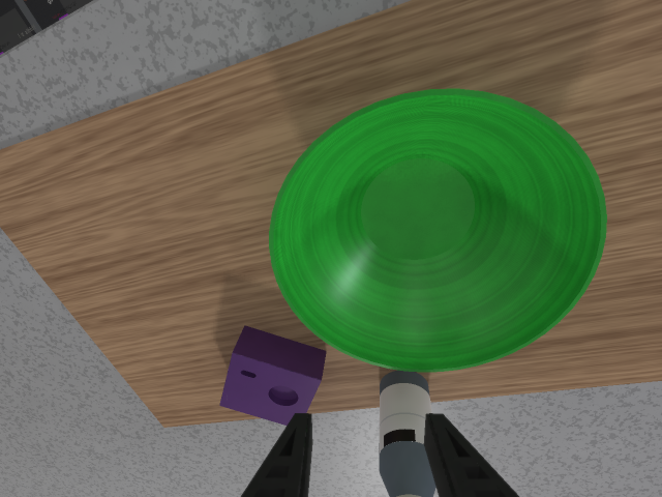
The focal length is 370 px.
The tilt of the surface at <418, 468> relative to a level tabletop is 66°.
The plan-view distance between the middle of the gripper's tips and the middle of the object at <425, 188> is 3.1 cm.
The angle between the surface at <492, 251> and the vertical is 45°.
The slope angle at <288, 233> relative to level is 62°.
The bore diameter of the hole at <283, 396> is 2.7 cm.
